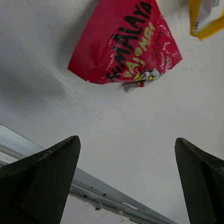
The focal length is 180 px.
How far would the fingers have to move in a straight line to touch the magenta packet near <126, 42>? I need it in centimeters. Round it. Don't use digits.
seven centimetres
